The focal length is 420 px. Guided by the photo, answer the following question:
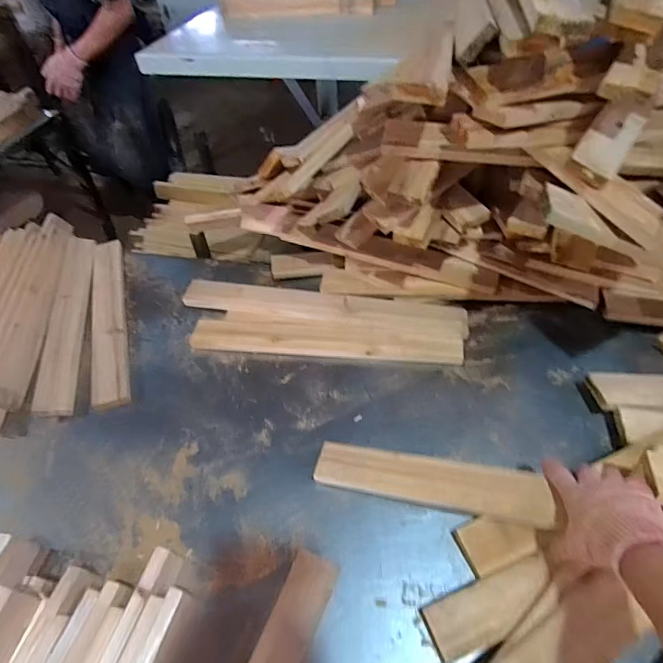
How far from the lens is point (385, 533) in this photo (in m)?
0.59

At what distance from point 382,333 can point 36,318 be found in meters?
0.70

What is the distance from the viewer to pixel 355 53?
1557 millimetres

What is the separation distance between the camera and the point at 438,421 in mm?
702

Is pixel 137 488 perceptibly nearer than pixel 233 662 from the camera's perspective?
No

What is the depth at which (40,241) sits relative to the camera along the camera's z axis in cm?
102.1

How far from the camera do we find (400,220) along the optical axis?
0.71m

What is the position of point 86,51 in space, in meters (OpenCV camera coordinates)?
(-0.822, -0.938, 1.420)

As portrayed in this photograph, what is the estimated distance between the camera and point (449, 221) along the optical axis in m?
0.75

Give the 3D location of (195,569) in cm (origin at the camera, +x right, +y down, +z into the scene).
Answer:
(-18.1, 31.8, 56.6)

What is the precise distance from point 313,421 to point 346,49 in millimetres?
1455

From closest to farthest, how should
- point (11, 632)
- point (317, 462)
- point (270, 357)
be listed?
1. point (11, 632)
2. point (317, 462)
3. point (270, 357)

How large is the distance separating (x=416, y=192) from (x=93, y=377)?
653 millimetres

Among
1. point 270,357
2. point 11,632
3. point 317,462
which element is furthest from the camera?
point 270,357

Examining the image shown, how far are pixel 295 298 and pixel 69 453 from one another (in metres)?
0.48

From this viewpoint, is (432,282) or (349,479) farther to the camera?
(432,282)

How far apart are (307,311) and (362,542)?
1.402 feet

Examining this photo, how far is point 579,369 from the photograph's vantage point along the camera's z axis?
761 mm

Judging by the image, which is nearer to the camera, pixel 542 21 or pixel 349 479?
pixel 542 21

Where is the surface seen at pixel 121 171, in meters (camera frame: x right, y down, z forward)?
(-0.939, -0.713, 1.893)

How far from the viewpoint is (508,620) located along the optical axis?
1.629 ft

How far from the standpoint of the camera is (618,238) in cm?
56.8

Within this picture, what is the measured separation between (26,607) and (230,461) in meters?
0.29
